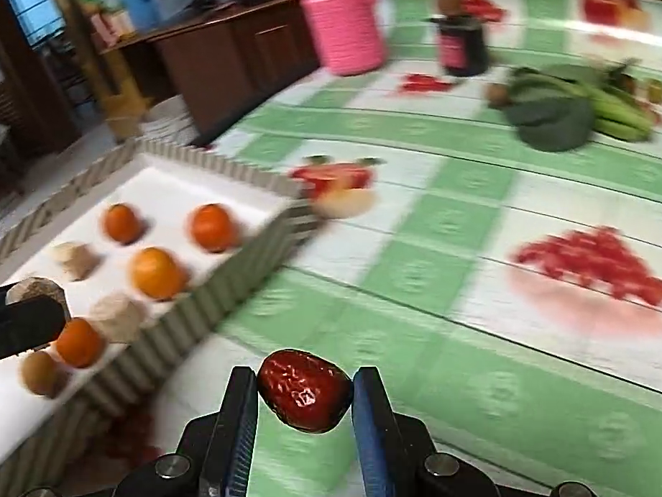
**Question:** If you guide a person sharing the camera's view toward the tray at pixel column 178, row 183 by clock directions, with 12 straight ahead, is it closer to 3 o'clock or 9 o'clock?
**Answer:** 9 o'clock

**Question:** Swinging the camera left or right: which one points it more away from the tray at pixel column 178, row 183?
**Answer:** Right

